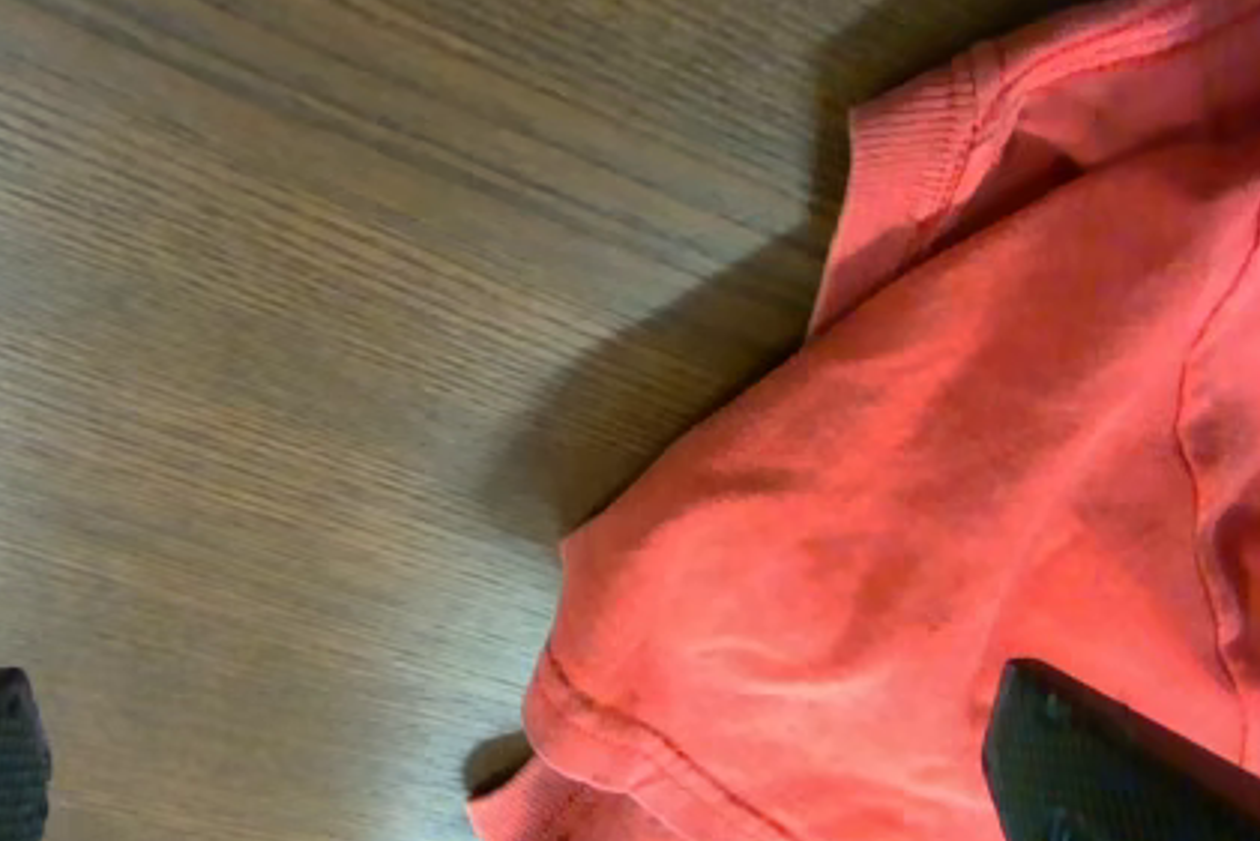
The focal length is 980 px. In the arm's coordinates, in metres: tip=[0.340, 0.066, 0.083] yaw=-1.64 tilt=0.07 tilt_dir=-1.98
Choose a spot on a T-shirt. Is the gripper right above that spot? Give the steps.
T-shirt: at (1249, 489)
Where the gripper would land: (484, 319)
Offset right in the picture ≈ 0.150 m
Offset up in the picture ≈ -0.033 m
Picture right, in the arm's axes = (cos(yaw), sin(yaw)) = (cos(-1.64), sin(-1.64)) = (-0.069, -0.998)
Picture up, in the arm's axes = (-sin(yaw), cos(yaw)) = (0.998, -0.069)
Move = offset right × picture right + offset up × picture up = 0.150 × (-0.069, -0.998) + (-0.033) × (0.998, -0.069) = (-0.043, -0.147) m
New position = tip + move = (0.340, 0.066) + (-0.043, -0.147) = (0.297, -0.081) m
Length of the move = √((-0.043)² + (-0.147)²) = 0.153 m
Lined up (within 0.02 m)? 0.153 ≥ 0.02, so no
